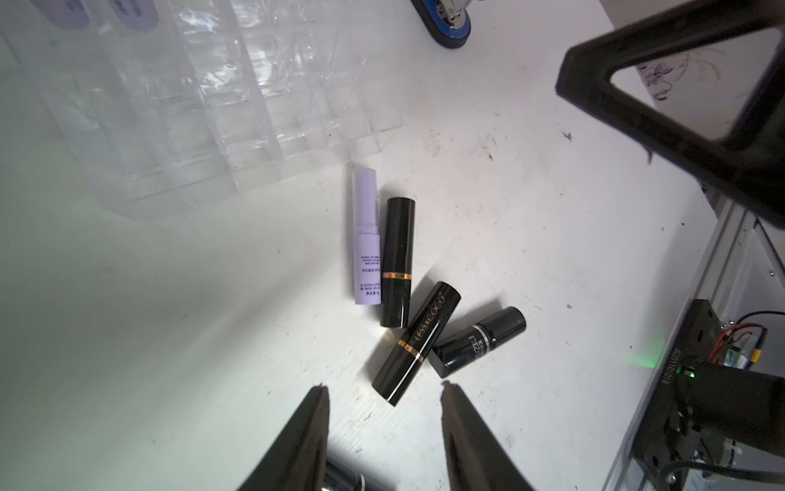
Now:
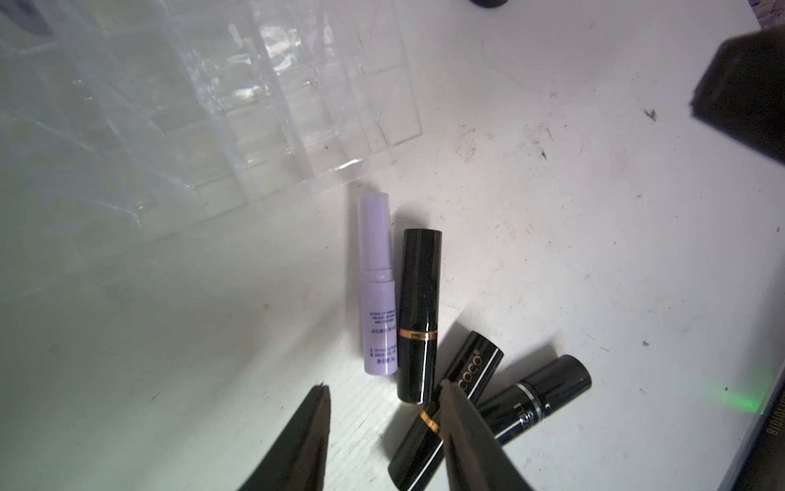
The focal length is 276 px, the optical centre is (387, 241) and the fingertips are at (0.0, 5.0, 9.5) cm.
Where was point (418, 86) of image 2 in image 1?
[399, 97]
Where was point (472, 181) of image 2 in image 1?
[438, 171]
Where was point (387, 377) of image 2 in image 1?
[372, 310]
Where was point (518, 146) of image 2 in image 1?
[471, 149]
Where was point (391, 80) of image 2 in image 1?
[379, 91]
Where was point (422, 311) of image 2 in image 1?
[401, 257]
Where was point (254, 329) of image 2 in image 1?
[269, 269]
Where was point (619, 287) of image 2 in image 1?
[548, 261]
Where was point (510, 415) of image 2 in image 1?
[465, 343]
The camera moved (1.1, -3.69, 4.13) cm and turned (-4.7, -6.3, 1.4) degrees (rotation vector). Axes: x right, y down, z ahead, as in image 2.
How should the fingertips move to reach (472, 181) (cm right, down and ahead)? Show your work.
Same point in image 1: (438, 171)
Lens distortion: small
Without the rotation = (438, 171) rotated by (4.7, 6.3, -1.4) degrees = (470, 142)
Parallax in y = 142 − 181 = -39 px
Pixels from centre = 142 − 241 = -99 px
Depth = (focal length × move down − pixels from centre × move ahead) / parallax = (276 × (-3.69) − (-99) × 4.13) / (-39) = (-1018.44 − (-408.87)) / (-39) = -609.57 / (-39) = 15.6 cm
Right of the camera ≈ 4.8 cm
Down from the camera ≈ -3.2 cm
Offset = (right, down, depth) − fingertips = (4.8, -3.2, 15.6) − (0.0, 5.0, 9.5) = (4.8, -8.2, 6.1) cm
Is that point where the fingertips would close? no
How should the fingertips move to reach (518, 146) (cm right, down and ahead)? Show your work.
Same point in image 1: (471, 149)
Lens distortion: small
Without the rotation = (471, 149) rotated by (4.7, 6.3, -1.4) degrees = (506, 116)
Parallax in y = 116 − 146 = -30 px
Pixels from centre = 116 − 241 = -125 px
Depth = (focal length × move down − pixels from centre × move ahead) / parallax = (276 × (-3.69) − (-125) × 4.13) / (-30) = (-1018.44 − (-516.25)) / (-30) = -502.19 / (-30) = 16.7 cm
Right of the camera ≈ 8.0 cm
Down from the camera ≈ -5.5 cm
Offset = (right, down, depth) − fingertips = (8.0, -5.5, 16.7) − (0.0, 5.0, 9.5) = (8.0, -10.5, 7.2) cm
Is that point where the fingertips would close? no
